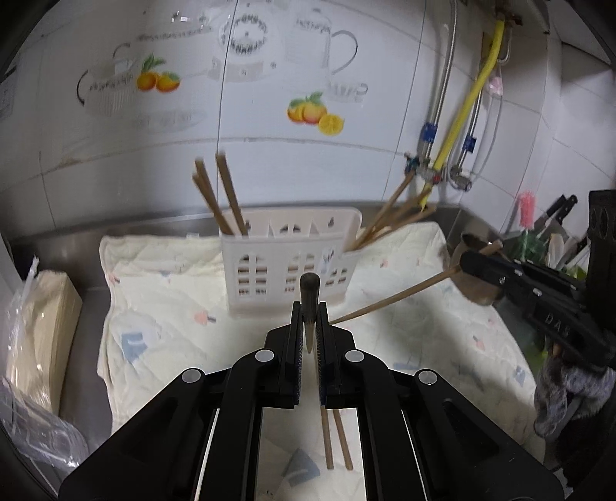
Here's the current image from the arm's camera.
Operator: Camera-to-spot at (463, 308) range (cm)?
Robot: 40.8
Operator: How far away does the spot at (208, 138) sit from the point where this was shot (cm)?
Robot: 29.0
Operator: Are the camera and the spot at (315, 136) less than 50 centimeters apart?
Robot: yes
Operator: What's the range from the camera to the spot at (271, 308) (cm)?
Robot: 33.4
